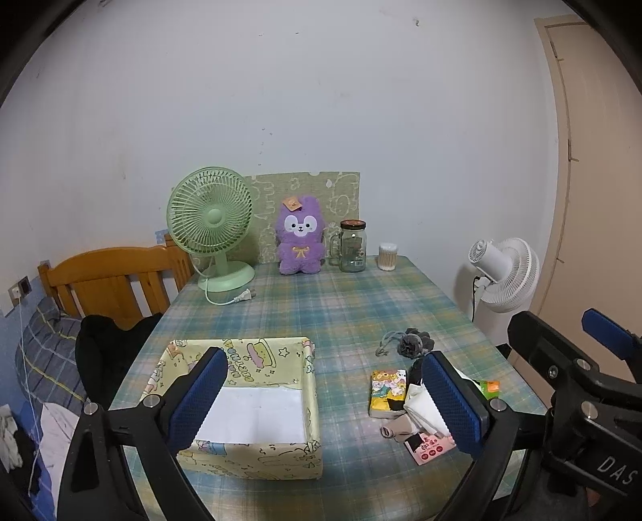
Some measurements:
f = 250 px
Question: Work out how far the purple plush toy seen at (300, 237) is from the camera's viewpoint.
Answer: 67.0 cm

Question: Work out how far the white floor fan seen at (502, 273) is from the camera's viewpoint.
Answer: 69.4 cm

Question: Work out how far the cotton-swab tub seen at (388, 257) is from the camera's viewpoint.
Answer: 70.3 cm

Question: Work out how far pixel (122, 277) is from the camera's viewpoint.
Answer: 69.6 cm

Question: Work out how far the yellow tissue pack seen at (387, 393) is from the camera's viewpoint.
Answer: 30.3 cm

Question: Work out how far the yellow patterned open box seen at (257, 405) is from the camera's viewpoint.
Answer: 30.1 cm

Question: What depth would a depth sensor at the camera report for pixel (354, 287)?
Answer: 63.0 cm

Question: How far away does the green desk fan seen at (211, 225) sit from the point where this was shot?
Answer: 50.4 cm

